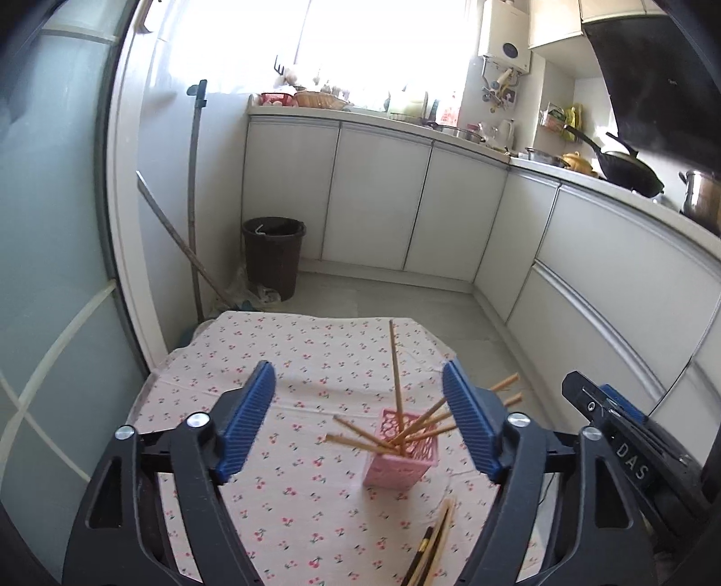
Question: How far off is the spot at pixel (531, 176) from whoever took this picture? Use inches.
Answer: About 36.7 in

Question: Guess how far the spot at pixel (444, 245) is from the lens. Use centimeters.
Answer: About 130.8 cm

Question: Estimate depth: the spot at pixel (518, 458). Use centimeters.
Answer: About 6.1 cm

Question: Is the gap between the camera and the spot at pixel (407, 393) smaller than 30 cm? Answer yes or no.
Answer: No

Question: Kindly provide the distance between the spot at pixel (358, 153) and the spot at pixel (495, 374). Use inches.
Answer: About 41.2 in

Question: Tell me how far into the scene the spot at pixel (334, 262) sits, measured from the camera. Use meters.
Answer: About 1.331 m

